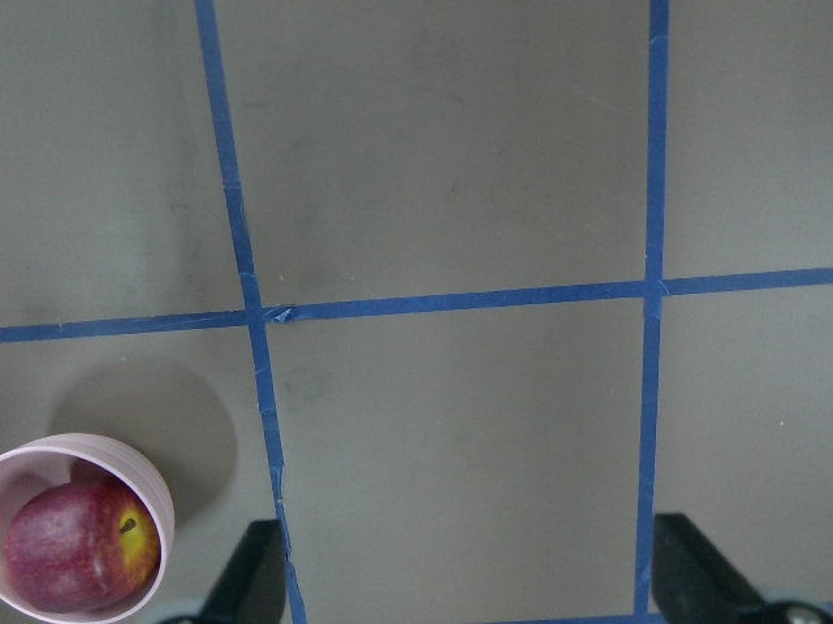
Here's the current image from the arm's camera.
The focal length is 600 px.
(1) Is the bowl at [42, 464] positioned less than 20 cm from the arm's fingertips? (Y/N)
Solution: N
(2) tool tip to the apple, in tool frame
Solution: left 19.4 cm; down 8.2 cm; forward 15.3 cm
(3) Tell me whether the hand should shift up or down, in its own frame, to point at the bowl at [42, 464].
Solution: down
